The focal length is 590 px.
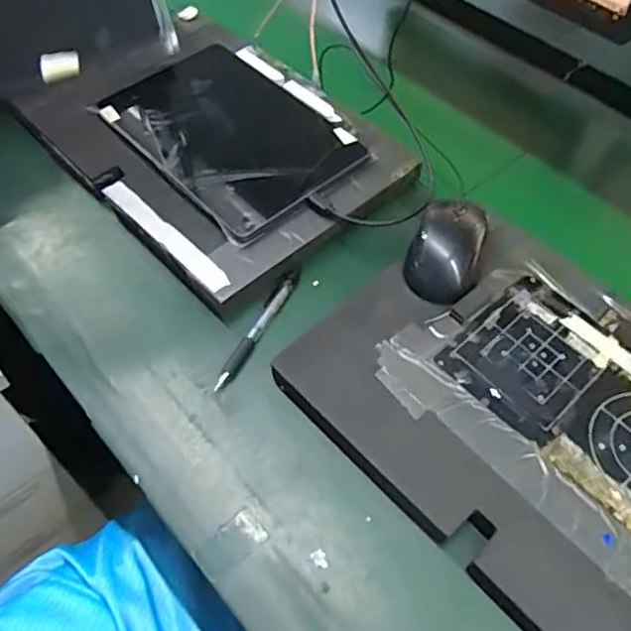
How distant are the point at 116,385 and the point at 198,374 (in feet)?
0.222

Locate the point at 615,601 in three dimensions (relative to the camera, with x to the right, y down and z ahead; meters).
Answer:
(0.190, 0.181, 0.376)

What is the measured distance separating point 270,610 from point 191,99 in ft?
1.625

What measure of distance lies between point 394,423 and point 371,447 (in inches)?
1.02

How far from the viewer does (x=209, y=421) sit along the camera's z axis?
18.38 inches

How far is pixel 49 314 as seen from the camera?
20.34 inches

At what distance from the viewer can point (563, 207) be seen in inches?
25.00

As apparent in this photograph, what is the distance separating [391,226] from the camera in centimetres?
54.8

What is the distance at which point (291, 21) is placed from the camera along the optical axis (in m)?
0.913

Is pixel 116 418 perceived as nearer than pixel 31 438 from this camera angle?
Yes

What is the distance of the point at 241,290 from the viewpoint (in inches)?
20.23

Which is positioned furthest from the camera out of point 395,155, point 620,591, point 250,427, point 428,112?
point 428,112

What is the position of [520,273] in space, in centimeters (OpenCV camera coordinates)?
(17.9, -3.7, 52.0)

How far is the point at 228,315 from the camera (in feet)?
1.672

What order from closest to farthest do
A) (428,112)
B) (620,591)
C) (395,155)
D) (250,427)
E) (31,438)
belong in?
(620,591) < (250,427) < (395,155) < (428,112) < (31,438)

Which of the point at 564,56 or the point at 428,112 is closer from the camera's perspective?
the point at 428,112

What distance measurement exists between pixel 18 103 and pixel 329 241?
13.65 inches

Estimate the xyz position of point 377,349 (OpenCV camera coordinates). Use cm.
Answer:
(5.0, 2.7, 47.5)

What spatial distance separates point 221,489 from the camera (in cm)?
43.9

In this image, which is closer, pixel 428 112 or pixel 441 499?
pixel 441 499

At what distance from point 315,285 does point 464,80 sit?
53.2 centimetres

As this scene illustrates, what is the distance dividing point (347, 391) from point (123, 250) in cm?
26.0

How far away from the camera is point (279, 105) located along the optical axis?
2.057ft
